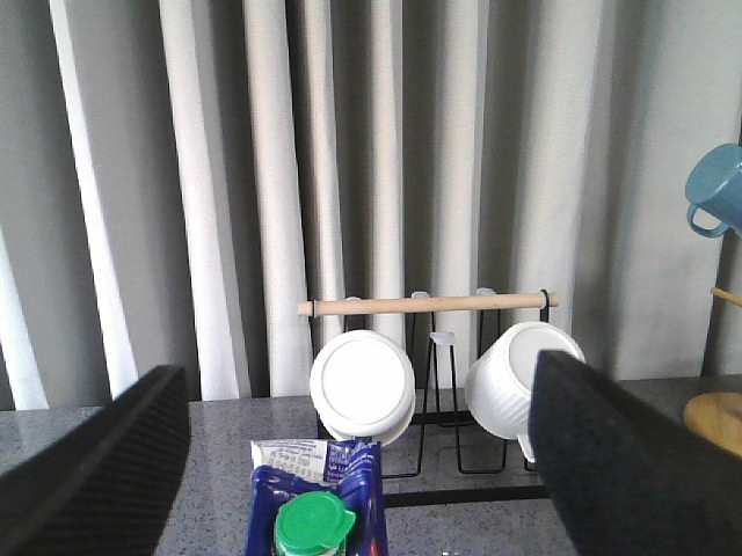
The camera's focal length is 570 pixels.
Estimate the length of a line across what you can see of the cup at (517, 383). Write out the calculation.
True size ~ 11.5 cm
Opposite edges: (492, 434), (547, 323)
Apparent size = sqrt((547 - 492)**2 + (434 - 323)**2) = 124 px
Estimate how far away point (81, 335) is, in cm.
69.8
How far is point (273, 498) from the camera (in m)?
0.26
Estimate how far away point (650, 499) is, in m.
0.07
